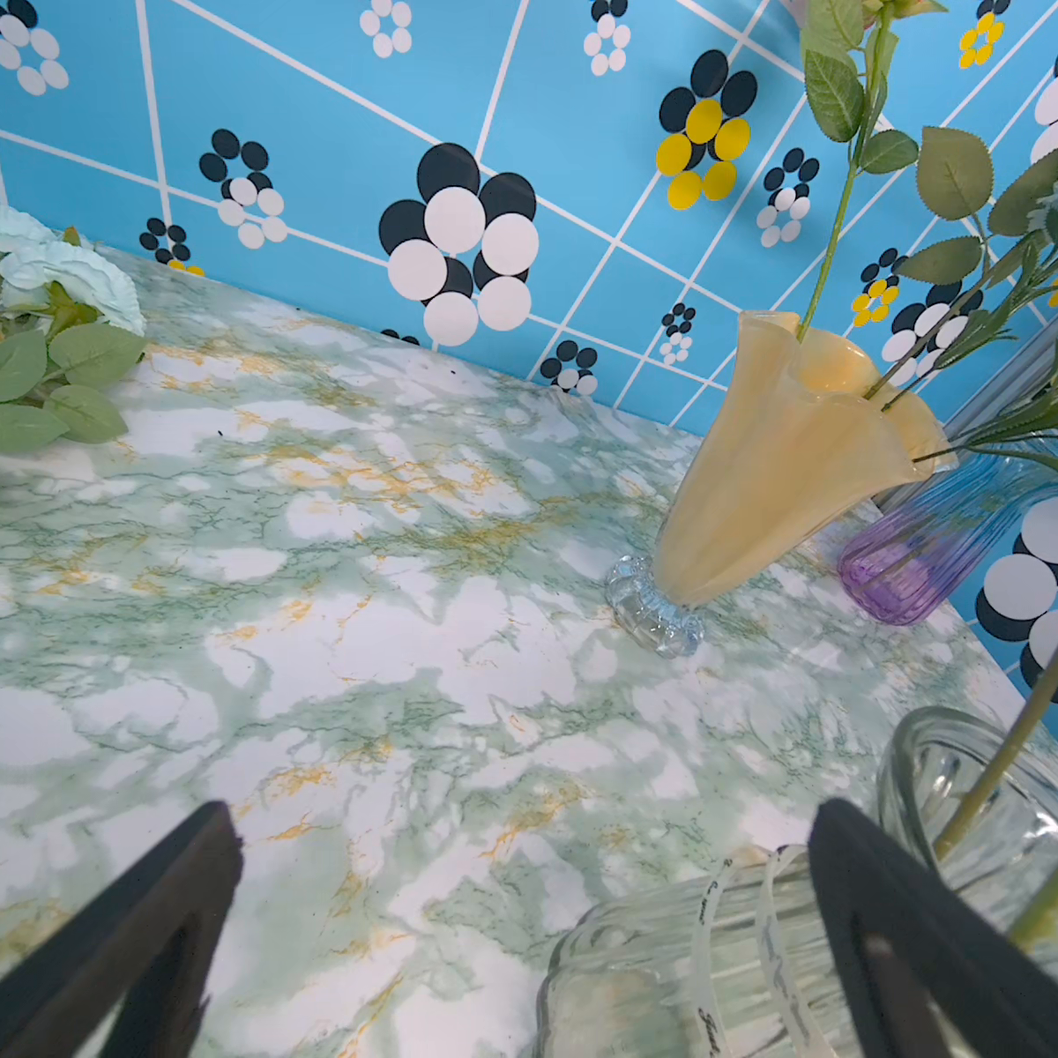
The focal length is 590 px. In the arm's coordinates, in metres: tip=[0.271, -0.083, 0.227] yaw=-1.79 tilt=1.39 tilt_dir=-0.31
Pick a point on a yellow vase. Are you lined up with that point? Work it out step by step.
Yellow vase: at (784, 477)
Going straight down, the gripper lands: below the picture
Offset right in the picture ~ 0.194 m
Offset up in the picture ~ 0.241 m
Picture right, in the arm's axes = (cos(yaw), sin(yaw)) = (cos(-1.79), sin(-1.79)) = (-0.217, -0.976)
Picture up, in the arm's axes = (-sin(yaw), cos(yaw)) = (0.976, -0.217)
Move = offset right * picture right + offset up * picture up = 0.194 * (-0.217, -0.976) + 0.241 * (0.976, -0.217) = (0.193, -0.242) m
New position = tip + move = (0.271, -0.083) + (0.193, -0.242) = (0.464, -0.325) m
Length of the move = sqrt(0.193**2 + (-0.242)**2) = 0.310 m
Lined up (within 0.02 m)? 0.310 >= 0.02, so no
